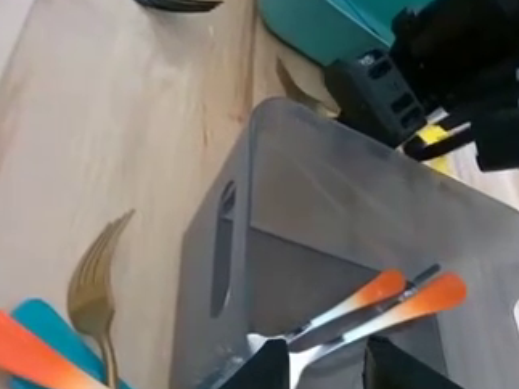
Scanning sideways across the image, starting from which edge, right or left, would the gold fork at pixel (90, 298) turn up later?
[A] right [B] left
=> A
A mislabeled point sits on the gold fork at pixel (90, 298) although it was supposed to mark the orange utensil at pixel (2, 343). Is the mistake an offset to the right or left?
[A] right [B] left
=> A
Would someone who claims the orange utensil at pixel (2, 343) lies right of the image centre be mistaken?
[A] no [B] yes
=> B
